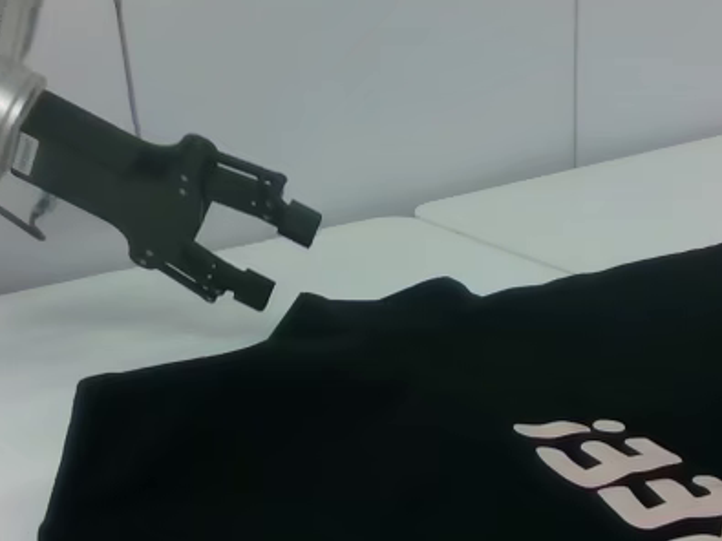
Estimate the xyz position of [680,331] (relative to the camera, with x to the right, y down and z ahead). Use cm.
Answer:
(16.6, 3.2, 58.2)

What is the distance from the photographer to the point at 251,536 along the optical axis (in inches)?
16.09

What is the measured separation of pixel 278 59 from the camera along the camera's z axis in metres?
0.821

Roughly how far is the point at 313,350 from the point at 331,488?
12.9 centimetres

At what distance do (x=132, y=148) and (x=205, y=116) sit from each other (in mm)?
255

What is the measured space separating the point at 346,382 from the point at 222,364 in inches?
2.69

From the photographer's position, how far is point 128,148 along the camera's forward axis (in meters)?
0.555

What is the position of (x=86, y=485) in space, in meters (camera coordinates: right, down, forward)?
(-0.113, 0.088, 0.450)

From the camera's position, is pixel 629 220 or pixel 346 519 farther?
pixel 629 220

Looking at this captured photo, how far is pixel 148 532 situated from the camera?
418 mm

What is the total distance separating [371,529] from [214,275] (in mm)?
209

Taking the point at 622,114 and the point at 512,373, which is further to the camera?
the point at 622,114

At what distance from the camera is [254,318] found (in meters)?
0.667

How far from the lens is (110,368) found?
60.4 centimetres

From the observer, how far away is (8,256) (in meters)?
0.760

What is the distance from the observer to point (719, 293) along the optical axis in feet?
2.064

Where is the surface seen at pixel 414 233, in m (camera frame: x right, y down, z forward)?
(0.039, -0.028, 0.825)

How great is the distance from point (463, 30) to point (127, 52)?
272 mm

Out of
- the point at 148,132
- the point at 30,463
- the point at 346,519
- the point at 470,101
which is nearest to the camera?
the point at 346,519

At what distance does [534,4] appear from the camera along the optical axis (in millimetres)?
913

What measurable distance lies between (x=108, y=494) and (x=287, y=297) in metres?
0.274

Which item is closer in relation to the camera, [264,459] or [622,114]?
[264,459]

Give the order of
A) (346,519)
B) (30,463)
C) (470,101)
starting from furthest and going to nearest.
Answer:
(470,101), (30,463), (346,519)
